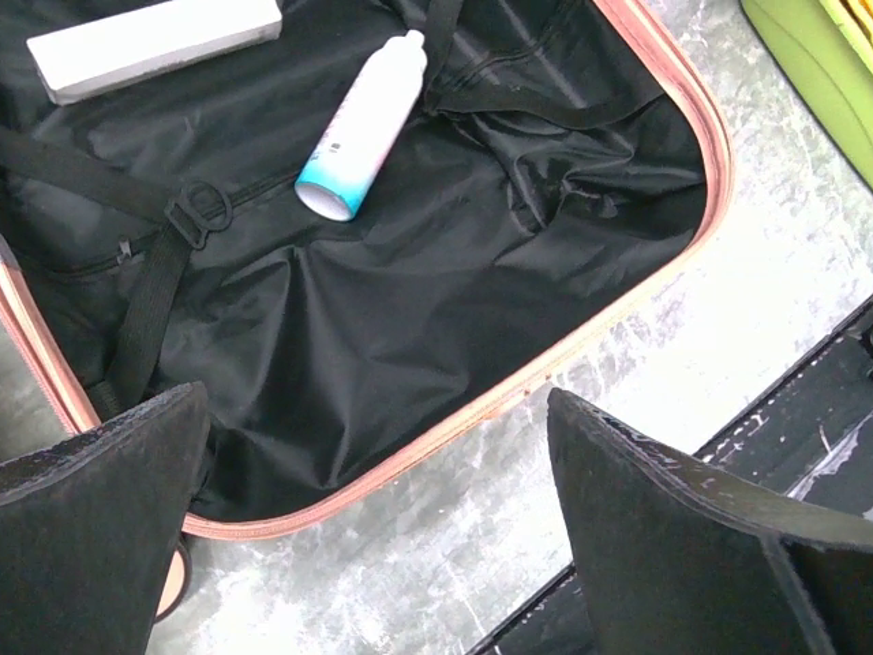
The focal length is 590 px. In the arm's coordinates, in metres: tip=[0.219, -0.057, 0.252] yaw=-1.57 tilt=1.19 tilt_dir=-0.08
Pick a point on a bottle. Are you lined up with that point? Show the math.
Bottle: at (362, 133)
Spot straight below the gripper: (317, 456)
Gap right in the picture: about 0.019 m
Gap up in the picture: about 0.214 m
Picture right, in the arm's axes = (cos(yaw), sin(yaw)) = (cos(-1.57), sin(-1.57)) = (0.001, -1.000)
Picture up, in the arm's axes = (-sin(yaw), cos(yaw)) = (1.000, 0.001)
Move = gap right * picture right + gap up * picture up = 0.019 * (0.001, -1.000) + 0.214 * (1.000, 0.001) = (0.214, -0.019) m
Target = tip + move = (0.219, -0.057) + (0.214, -0.019) = (0.433, -0.076) m
Length of the move = sqrt(0.214^2 + (-0.019)^2) = 0.215 m
Lined up (within 0.02 m)? 0.215 >= 0.02, so no
